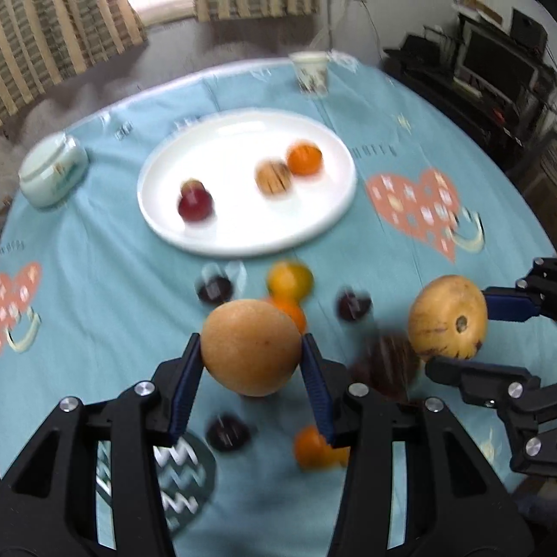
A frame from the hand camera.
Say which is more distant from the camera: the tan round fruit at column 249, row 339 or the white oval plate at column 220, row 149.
The white oval plate
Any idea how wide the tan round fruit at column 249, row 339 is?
0.043 m
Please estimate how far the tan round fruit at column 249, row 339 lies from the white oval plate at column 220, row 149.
0.311 m
